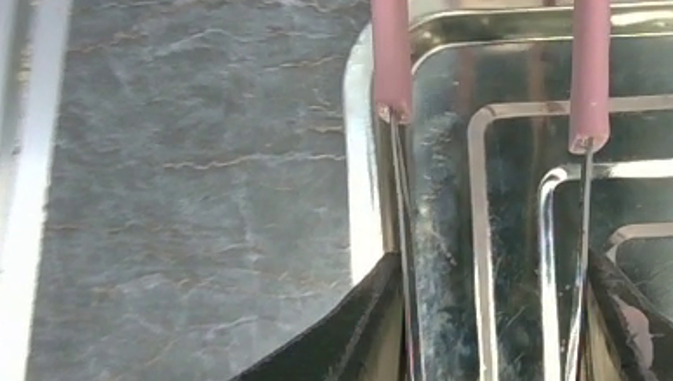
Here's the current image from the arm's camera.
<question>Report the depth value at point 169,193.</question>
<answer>11.1 inches.</answer>
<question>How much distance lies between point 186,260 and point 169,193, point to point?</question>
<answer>0.9 inches.</answer>
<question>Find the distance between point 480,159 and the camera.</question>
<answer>10.1 inches.</answer>
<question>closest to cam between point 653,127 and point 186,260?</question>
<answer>Point 653,127.</answer>
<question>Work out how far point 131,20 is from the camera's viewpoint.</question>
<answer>10.9 inches.</answer>
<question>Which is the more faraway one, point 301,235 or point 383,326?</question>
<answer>Point 301,235.</answer>
